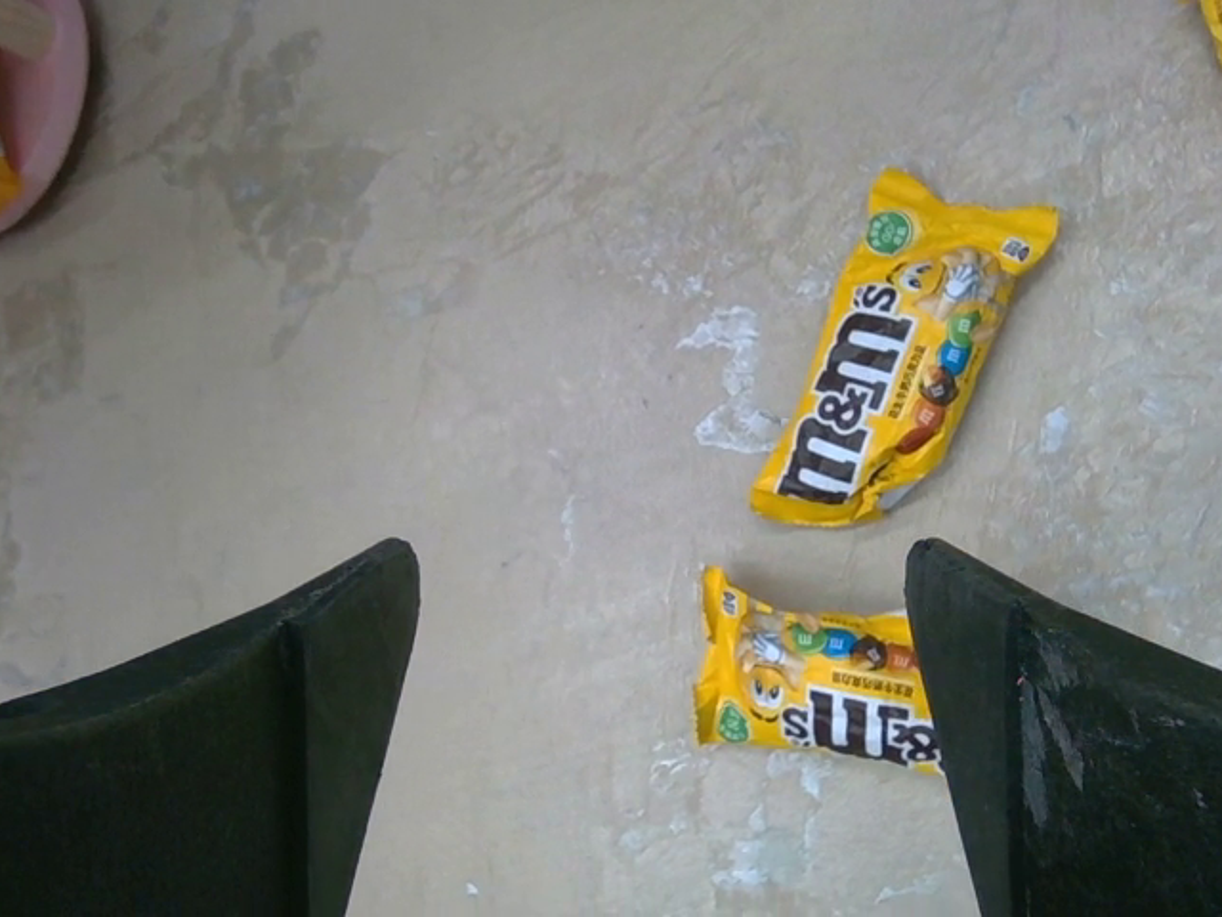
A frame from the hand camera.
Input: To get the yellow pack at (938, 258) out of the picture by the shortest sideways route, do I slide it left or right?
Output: right
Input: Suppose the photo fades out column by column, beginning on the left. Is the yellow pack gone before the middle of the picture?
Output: no
